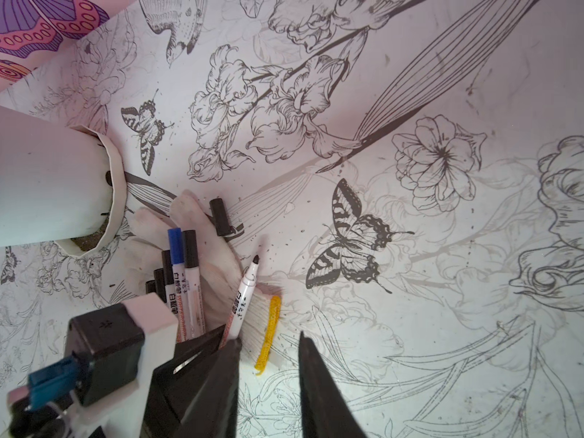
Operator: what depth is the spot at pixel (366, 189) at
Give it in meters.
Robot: 0.202 m
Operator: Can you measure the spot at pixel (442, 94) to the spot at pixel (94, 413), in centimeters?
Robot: 27.0 cm
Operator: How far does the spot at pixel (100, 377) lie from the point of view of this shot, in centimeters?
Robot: 10.7 cm
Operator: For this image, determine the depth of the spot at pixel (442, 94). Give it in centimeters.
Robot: 18.4 cm
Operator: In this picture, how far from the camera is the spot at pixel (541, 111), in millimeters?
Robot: 168 mm
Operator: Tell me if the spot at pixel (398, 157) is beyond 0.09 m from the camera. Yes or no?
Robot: yes
